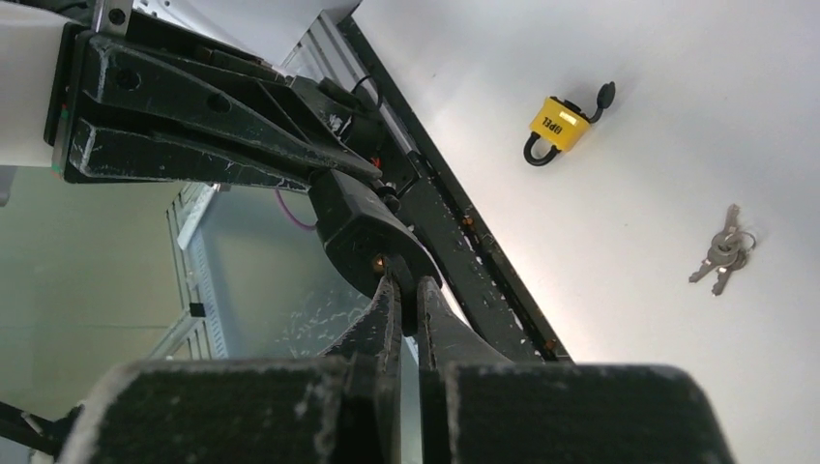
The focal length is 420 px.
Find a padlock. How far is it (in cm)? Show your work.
Location: (562, 123)
Endpoints: (546, 99), (583, 134)
Apparent span = sqrt((583 - 546)^2 + (134 - 99)^2) = 51 px
Actual span ≈ 4.9 cm
Distance = focal length * actual span / apparent span = 420 * 4.9 / 51 = 40.4 cm
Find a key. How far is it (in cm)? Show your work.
Location: (724, 271)
Endpoints: (711, 291), (745, 250)
Apparent span = sqrt((745 - 711)^2 + (291 - 250)^2) = 53 px
Actual span ≈ 3.8 cm
Distance = focal length * actual span / apparent span = 420 * 3.8 / 53 = 30.1 cm
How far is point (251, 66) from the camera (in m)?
0.209
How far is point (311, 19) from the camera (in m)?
0.724
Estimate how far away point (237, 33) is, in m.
0.701
